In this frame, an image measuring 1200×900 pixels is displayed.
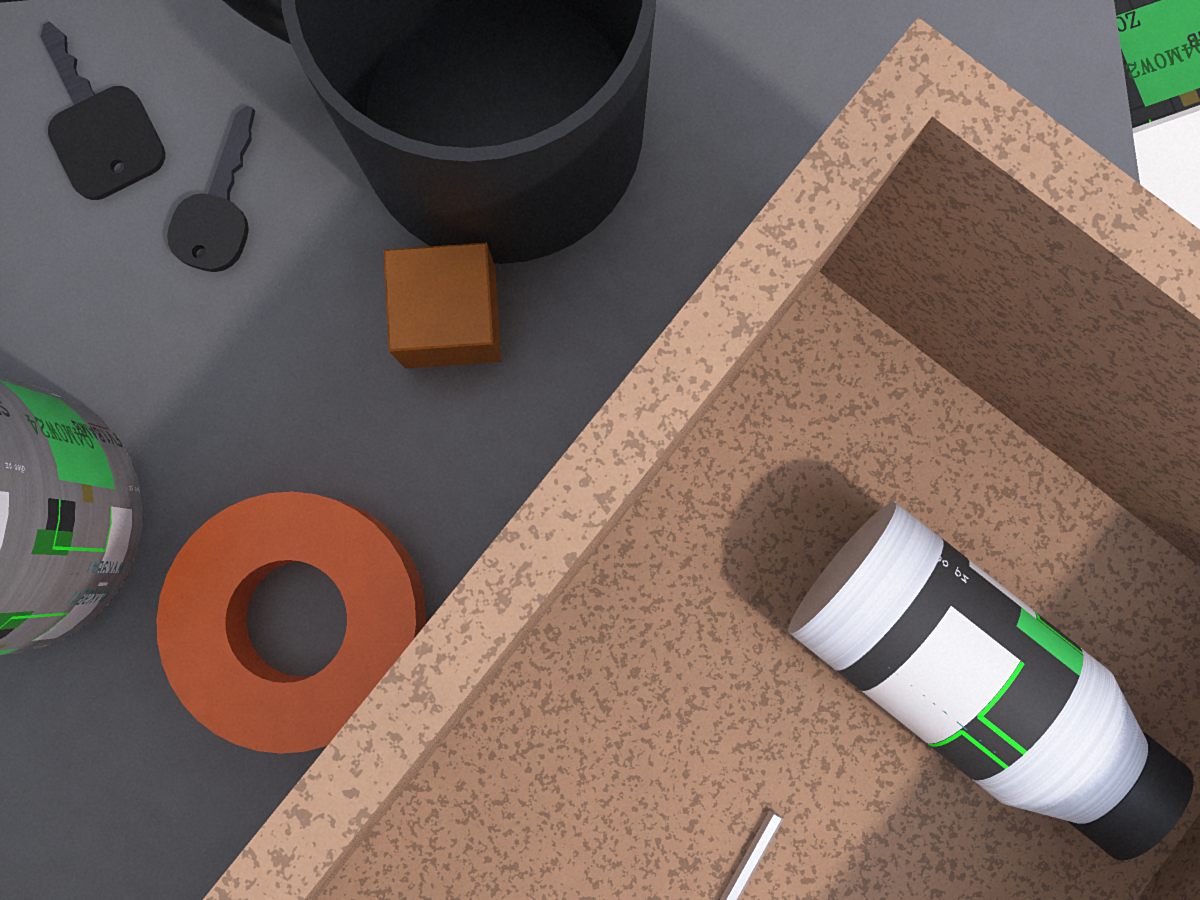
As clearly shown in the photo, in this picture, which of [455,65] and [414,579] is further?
[455,65]

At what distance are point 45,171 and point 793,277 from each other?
0.238 metres

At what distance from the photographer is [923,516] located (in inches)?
13.21

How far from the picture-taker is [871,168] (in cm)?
22.5

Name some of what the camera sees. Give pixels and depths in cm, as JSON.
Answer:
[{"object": "bottle", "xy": [990, 685], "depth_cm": 28.8}]

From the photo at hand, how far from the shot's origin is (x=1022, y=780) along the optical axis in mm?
292

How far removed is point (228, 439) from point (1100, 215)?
233mm

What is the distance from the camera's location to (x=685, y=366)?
22.1 centimetres

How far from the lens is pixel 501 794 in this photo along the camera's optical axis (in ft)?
1.075

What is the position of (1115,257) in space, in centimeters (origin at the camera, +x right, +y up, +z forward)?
(9.6, 3.6, 22.4)

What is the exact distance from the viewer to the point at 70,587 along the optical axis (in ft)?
0.984

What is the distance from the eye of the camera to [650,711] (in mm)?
330

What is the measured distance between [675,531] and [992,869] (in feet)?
0.409

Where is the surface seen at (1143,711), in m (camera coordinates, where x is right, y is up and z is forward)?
(0.149, -0.072, 0.330)

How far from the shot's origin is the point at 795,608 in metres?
0.333

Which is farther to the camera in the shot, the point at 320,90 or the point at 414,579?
the point at 414,579

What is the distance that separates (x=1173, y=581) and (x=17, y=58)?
0.362 metres

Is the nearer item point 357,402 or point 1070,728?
point 1070,728
